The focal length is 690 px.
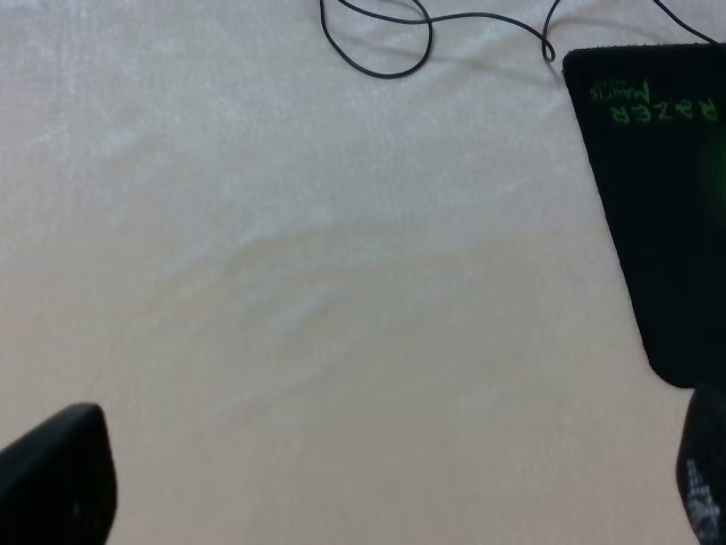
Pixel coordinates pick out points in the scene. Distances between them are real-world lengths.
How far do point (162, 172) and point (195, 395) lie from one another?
14.5 cm

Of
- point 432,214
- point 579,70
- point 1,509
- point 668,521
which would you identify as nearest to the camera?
point 1,509

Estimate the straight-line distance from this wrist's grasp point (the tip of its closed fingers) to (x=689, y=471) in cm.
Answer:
5.5

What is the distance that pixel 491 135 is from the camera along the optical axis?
1.447 feet

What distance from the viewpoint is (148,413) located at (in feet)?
1.12

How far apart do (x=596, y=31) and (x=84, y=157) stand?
1.168ft

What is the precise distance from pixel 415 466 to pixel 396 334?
0.07 m

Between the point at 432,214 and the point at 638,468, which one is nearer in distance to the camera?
the point at 638,468

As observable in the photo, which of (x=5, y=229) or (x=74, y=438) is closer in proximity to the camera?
(x=74, y=438)

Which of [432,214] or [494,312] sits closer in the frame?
[494,312]

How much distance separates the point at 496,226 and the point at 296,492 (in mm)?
189

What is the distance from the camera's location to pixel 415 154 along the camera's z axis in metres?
0.43

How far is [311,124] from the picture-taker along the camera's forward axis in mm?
440

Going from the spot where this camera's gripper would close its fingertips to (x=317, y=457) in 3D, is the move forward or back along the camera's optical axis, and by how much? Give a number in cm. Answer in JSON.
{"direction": "forward", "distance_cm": 21.1}

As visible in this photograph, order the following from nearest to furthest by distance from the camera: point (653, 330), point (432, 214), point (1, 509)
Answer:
point (1, 509) → point (653, 330) → point (432, 214)

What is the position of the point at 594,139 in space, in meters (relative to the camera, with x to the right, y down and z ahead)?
(0.144, -0.087, 0.442)

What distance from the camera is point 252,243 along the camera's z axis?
394 mm

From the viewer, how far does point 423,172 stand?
1.392 ft

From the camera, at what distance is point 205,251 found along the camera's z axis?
1.278 feet

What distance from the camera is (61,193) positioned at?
40.5 centimetres

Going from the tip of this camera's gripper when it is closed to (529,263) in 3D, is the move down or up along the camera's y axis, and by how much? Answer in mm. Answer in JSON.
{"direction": "up", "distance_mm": 37}

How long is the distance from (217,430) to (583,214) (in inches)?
9.60

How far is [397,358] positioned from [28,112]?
0.916 feet

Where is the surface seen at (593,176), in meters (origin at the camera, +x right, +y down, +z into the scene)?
(0.139, -0.062, 0.427)

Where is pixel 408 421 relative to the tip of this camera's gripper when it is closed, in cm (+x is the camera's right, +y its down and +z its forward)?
(1.6, 4.3, 22.2)

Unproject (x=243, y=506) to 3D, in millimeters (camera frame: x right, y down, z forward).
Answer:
(-59, 107, 322)

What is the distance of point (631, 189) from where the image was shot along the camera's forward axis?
42.3 centimetres
